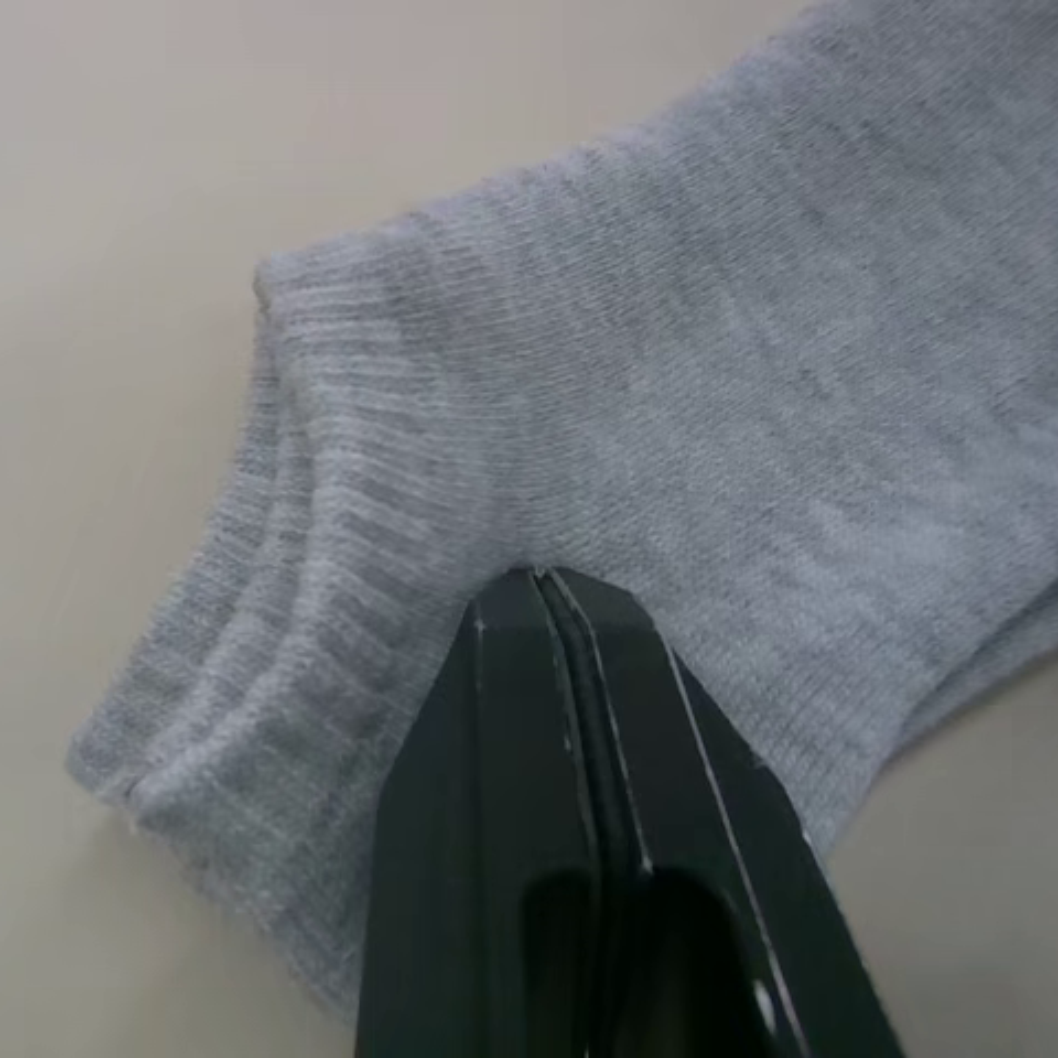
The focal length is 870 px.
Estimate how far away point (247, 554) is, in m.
0.088
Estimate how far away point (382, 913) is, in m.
0.060
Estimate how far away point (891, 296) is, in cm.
10.5
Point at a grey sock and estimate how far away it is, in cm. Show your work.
Location: (787, 362)
Edge pixels: (531, 171), (835, 834)
Apparent size = √((835 - 531)² + (834 - 171)²) = 729 px
Physical size ≈ 7.9 cm
Depth = focal length × physical size / apparent size = 870 × 7.9 / 729 = 9.4 cm
